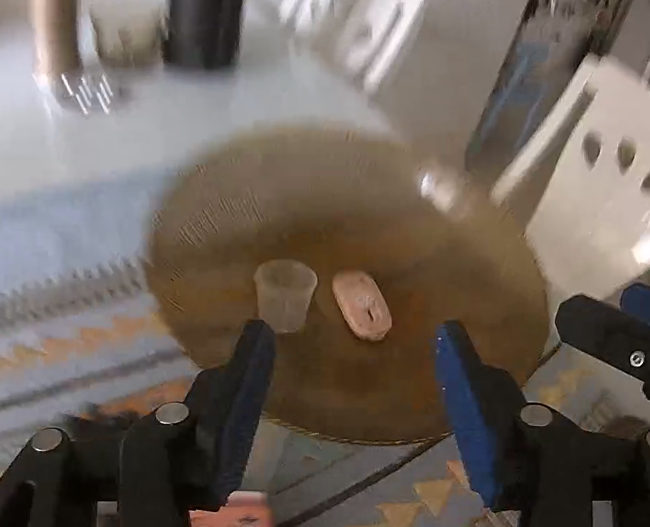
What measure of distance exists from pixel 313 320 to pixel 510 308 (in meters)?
0.140

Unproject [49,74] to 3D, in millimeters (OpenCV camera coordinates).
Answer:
(-361, -231, 443)

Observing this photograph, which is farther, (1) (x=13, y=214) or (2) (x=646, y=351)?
(1) (x=13, y=214)

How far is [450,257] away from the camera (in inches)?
13.75

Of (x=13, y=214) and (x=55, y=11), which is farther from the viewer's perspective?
(x=55, y=11)

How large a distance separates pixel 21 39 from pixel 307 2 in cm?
57.8

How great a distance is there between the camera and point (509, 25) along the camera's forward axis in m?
1.358

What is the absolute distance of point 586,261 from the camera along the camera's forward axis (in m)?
0.618

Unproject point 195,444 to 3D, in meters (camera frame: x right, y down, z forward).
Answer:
(-0.026, 0.036, 0.079)

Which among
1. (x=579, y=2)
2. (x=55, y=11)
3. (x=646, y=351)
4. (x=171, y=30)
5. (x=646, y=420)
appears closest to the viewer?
(x=646, y=351)

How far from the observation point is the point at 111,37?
0.445 meters

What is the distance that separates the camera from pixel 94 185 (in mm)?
352

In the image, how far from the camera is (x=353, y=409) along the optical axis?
0.807 feet

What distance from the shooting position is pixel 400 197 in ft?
1.201

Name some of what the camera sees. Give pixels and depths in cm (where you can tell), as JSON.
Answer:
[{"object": "metal canister", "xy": [52, 3], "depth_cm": 37.9}, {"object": "clear plastic measuring cup", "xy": [284, 295]}, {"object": "glass bowl", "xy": [126, 36]}, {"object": "round brown ribbed plate", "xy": [427, 383]}]

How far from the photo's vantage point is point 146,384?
0.250 meters

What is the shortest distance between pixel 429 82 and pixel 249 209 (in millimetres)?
1299

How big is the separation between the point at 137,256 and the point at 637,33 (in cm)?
533.8
